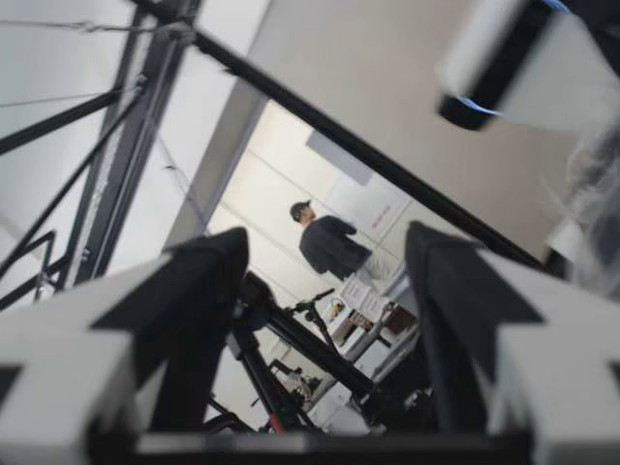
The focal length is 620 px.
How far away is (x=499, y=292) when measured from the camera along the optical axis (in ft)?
0.259

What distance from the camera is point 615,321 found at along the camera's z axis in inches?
2.80

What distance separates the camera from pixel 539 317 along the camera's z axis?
0.072m

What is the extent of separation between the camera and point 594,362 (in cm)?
6.3

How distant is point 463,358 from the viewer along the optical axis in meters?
0.098

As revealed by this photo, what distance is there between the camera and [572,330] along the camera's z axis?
0.226 ft

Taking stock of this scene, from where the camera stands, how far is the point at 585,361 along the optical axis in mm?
63

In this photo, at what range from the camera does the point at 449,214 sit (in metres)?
0.902
